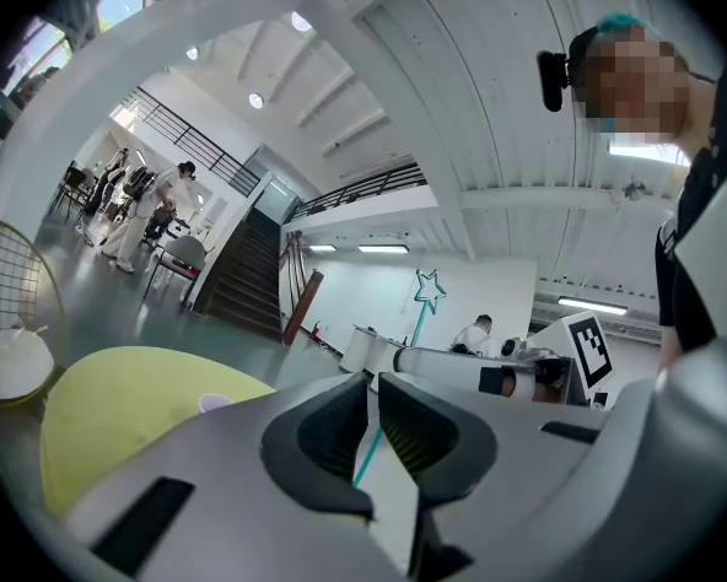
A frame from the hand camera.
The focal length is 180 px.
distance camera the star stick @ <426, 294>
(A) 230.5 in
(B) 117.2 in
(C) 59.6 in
B

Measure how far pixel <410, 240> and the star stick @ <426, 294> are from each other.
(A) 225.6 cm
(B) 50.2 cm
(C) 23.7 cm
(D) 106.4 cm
D

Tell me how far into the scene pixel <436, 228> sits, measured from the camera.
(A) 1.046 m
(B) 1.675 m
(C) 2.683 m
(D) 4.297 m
C

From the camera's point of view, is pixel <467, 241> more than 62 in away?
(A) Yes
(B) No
A

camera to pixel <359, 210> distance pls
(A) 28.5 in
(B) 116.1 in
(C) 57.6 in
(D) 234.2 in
B

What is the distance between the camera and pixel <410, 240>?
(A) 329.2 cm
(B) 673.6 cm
A

